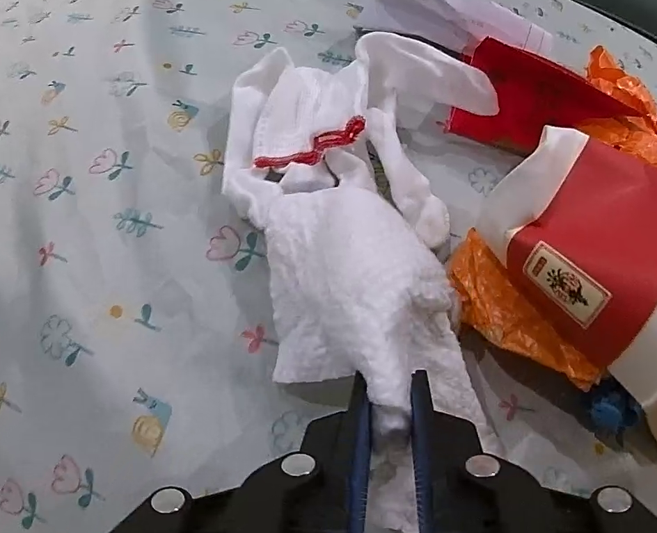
[request] For my depth test, please say which of the floral tablecloth at pixel (41, 209) and pixel (152, 65) is the farther object.
[reply] Pixel (152, 65).
[request] is pixel (348, 354) nearer to camera compared to pixel (333, 460)
Reply YES or NO.
[reply] NO.
[request] Pixel (525, 149) is how far from the camera?
[reply] 0.195 meters.
[request] Is pixel (199, 44) or pixel (302, 176) the nearer one?
[reply] Pixel (302, 176).
[request] Report the point-to-point distance between pixel (348, 354) and the floral tablecloth at pixel (41, 209).
[reply] 0.155 meters.
[request] Can you measure pixel (333, 460) to pixel (525, 149)?
[reply] 0.181 meters.
